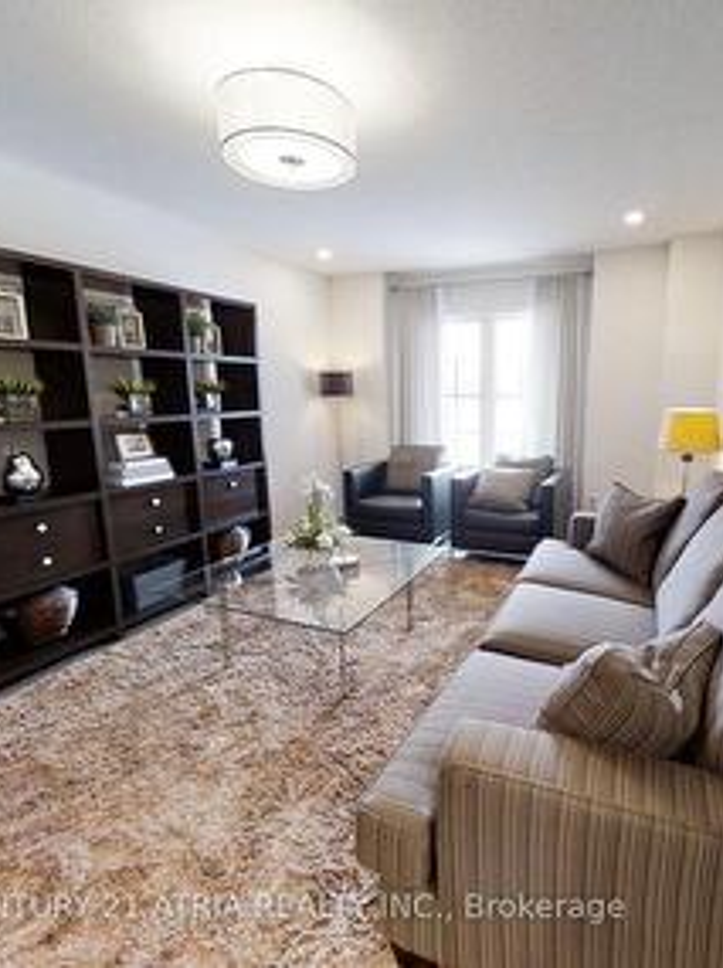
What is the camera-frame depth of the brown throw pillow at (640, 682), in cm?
109.3
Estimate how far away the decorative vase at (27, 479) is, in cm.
254.1
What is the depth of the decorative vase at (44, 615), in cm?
260.4
